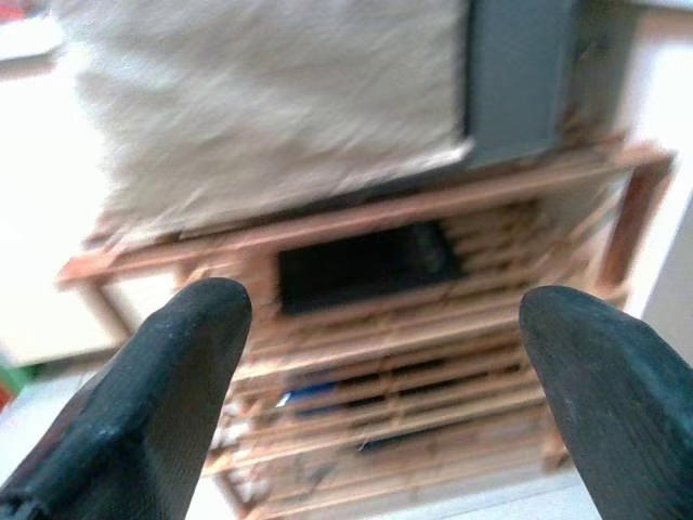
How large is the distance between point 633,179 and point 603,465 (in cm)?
42.4

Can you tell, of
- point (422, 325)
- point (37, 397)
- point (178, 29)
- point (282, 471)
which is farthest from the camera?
point (37, 397)

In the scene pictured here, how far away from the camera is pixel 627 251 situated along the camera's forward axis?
47.5cm

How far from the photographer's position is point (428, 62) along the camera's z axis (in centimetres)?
32.0

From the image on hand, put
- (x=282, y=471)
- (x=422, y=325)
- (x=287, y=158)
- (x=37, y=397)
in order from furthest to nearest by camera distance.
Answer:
(x=37, y=397), (x=282, y=471), (x=422, y=325), (x=287, y=158)

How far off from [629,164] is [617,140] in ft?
0.174

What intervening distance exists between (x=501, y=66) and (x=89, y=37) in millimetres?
288

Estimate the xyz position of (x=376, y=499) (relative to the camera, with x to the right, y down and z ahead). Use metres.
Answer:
(0.047, 0.437, 0.797)

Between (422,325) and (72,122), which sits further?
(422,325)

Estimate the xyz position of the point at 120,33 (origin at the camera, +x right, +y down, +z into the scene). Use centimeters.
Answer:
(-14.8, -14.6, 28.4)

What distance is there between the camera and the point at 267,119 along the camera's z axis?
0.326 m

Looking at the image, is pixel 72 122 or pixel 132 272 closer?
pixel 72 122

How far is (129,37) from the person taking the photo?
286 mm

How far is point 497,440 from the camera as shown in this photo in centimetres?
80.9

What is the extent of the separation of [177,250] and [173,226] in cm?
2.2

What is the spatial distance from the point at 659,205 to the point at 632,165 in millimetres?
56

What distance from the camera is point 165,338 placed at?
70 mm

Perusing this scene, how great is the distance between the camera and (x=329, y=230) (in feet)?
1.228

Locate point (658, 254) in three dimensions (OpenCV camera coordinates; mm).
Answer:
(307, -5, 437)

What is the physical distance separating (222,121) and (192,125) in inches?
0.87

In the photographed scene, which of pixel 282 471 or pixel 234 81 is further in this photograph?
pixel 282 471

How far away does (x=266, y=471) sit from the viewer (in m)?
0.757

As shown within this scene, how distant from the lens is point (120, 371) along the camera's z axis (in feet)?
0.208
